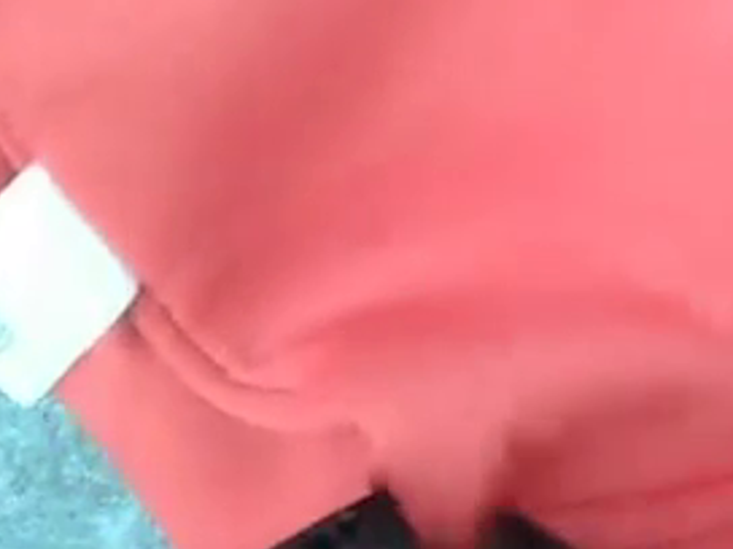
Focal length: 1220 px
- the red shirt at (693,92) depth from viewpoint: 127 mm.
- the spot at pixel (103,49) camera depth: 128 mm.
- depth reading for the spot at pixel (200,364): 139 mm.
